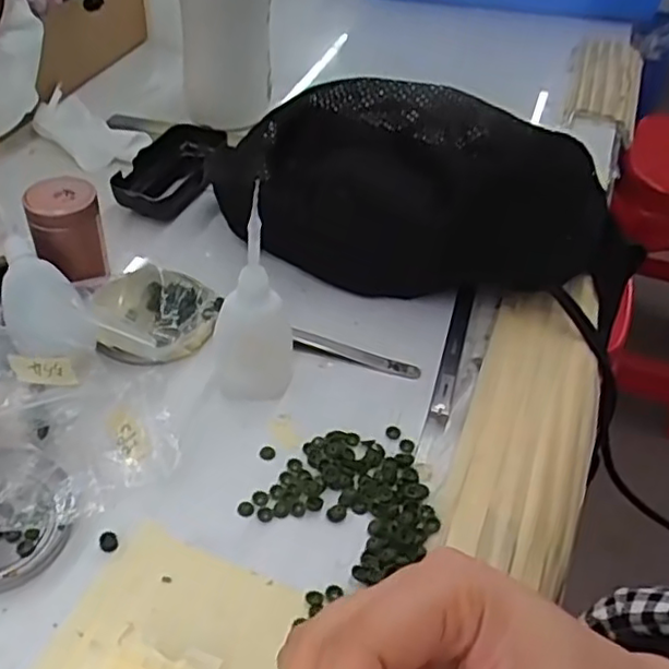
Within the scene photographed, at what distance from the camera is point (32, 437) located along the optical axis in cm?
33.8

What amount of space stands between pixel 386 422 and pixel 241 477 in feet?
0.293

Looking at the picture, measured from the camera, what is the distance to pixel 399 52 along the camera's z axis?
108.4 centimetres

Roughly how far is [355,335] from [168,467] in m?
0.151

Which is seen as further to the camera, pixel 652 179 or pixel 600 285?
pixel 652 179

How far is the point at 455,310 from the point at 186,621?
0.261m

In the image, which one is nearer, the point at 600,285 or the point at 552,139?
the point at 552,139

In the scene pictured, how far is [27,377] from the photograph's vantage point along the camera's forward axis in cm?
33.2

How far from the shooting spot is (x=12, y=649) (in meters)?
0.269

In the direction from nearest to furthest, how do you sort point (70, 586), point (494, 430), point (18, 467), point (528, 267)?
point (70, 586) < point (18, 467) < point (494, 430) < point (528, 267)

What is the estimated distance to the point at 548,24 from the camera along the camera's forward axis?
0.919m

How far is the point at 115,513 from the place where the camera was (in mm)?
320

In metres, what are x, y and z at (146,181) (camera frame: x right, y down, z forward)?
(-0.157, -0.124, 0.564)

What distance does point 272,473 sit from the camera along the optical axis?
0.352 metres

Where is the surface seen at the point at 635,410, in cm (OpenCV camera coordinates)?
(61.8, 16.9, 151.1)

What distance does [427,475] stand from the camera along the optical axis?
360 mm

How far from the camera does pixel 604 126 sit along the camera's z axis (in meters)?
0.677

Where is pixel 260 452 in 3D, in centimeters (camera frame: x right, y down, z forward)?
(-4.1, 6.4, 36.1)

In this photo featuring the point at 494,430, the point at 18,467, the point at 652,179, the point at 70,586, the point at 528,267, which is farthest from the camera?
the point at 652,179

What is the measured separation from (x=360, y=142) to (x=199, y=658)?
1.089 feet

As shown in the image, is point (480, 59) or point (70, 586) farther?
point (480, 59)

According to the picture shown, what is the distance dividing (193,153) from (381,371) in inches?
10.62

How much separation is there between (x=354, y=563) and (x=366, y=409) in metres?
0.098
